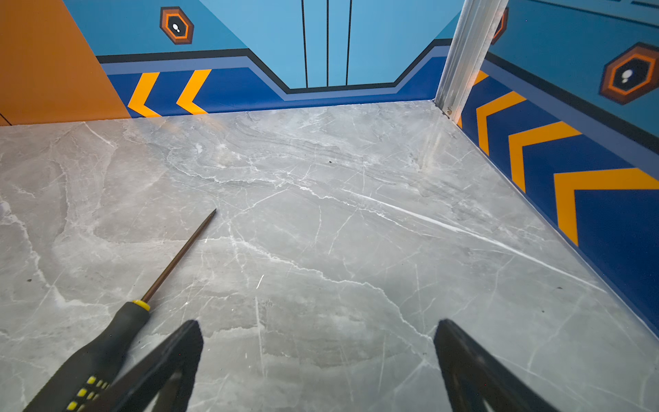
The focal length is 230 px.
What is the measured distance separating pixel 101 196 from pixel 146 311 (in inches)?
6.86

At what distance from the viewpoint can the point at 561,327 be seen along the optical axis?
16.8 centimetres

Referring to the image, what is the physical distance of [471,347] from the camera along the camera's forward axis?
0.08 meters

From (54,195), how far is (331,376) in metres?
0.35

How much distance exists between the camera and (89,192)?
0.27 metres

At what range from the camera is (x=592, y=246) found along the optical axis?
0.25 meters

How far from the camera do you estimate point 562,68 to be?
261mm

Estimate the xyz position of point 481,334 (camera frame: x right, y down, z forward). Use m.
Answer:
(0.114, 0.091, 0.166)

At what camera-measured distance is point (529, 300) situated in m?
0.18

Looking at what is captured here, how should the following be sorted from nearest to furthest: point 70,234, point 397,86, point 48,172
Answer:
point 70,234
point 48,172
point 397,86

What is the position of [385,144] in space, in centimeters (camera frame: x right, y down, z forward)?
(8.8, -7.2, 32.2)

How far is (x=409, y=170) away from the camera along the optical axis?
0.939 ft

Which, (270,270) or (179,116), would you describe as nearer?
(270,270)

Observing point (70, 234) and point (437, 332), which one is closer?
point (437, 332)

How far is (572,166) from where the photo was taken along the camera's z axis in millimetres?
259

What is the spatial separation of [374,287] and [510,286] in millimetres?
111

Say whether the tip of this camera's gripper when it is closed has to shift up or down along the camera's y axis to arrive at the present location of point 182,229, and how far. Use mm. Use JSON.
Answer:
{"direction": "up", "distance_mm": 23}

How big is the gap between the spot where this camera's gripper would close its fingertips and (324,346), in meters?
0.08

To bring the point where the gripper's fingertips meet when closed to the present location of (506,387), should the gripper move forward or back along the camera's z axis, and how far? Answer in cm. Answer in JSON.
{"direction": "back", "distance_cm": 3.0}

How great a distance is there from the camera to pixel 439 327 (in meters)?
0.10

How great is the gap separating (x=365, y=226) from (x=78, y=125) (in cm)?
47.6

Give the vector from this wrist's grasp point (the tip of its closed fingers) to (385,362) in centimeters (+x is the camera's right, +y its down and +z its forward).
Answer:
(4.3, 5.2, 6.1)

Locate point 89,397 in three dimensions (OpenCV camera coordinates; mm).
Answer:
(-136, 108, 134)

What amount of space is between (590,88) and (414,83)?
240 mm

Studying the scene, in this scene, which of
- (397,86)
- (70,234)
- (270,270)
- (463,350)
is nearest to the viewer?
(463,350)

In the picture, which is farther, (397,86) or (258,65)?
(397,86)

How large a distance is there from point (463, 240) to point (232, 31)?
40.9 cm
